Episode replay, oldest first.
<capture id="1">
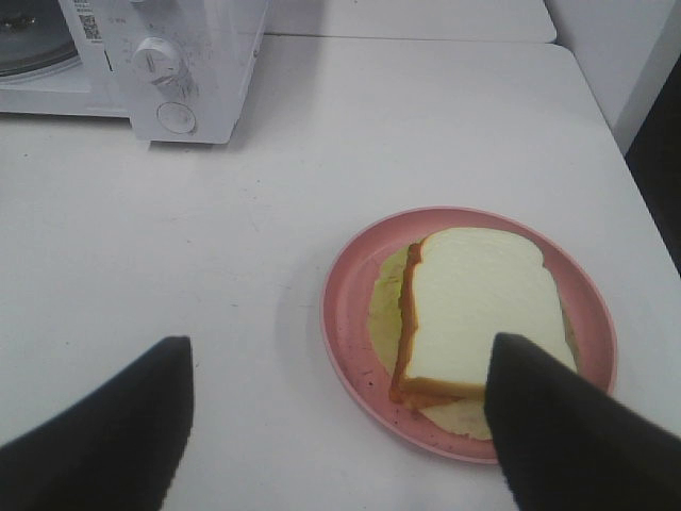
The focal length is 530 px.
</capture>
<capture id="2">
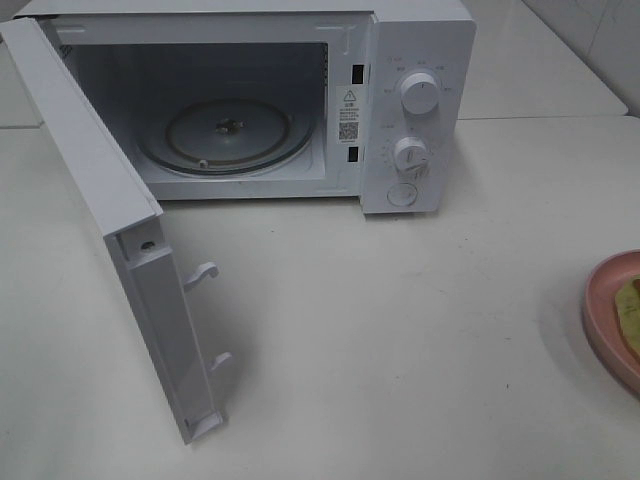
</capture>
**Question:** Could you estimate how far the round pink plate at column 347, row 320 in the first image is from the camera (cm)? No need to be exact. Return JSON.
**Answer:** {"answer_cm": 41}

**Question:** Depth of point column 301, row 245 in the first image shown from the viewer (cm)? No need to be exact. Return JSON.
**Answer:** {"answer_cm": 46}

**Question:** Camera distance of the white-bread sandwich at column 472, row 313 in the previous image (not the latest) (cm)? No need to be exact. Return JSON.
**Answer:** {"answer_cm": 36}

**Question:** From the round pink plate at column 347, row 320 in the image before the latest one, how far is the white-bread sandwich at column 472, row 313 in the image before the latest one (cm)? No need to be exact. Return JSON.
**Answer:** {"answer_cm": 10}

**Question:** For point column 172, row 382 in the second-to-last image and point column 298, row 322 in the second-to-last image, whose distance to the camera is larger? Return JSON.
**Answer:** {"answer": "point column 298, row 322 in the second-to-last image"}

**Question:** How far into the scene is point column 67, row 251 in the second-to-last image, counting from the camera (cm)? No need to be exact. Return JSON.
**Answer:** {"answer_cm": 46}

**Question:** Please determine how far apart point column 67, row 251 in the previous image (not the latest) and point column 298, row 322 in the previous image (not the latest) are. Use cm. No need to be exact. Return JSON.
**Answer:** {"answer_cm": 21}

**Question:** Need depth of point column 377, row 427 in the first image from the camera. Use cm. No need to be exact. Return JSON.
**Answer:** {"answer_cm": 36}

